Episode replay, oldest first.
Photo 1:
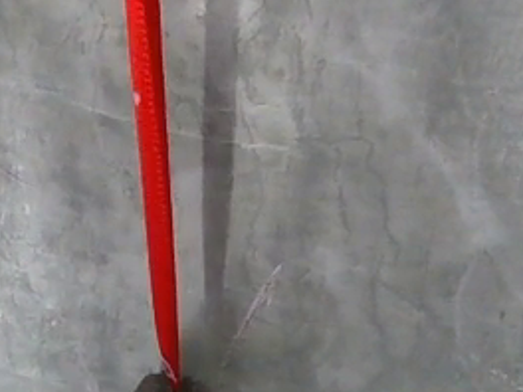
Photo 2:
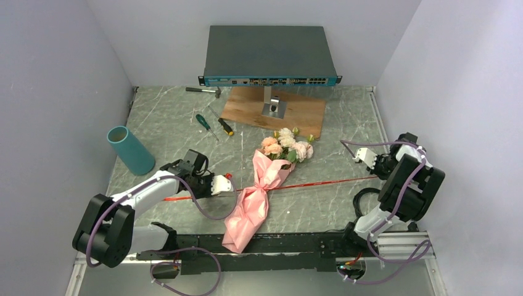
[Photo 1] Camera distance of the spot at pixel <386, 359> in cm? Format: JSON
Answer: {"answer_cm": 14.6}
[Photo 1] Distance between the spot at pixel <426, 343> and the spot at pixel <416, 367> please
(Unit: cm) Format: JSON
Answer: {"answer_cm": 0.5}
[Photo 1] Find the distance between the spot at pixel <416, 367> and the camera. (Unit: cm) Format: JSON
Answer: {"answer_cm": 14.6}
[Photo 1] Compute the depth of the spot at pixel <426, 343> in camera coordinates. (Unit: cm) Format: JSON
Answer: {"answer_cm": 14.5}
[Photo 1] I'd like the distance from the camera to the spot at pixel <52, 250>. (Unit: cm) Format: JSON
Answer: {"answer_cm": 14.3}
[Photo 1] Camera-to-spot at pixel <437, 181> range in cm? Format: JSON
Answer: {"answer_cm": 13.7}
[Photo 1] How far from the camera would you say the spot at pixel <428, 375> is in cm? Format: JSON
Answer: {"answer_cm": 14.6}
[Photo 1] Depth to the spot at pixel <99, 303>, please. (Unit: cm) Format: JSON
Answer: {"answer_cm": 14.5}
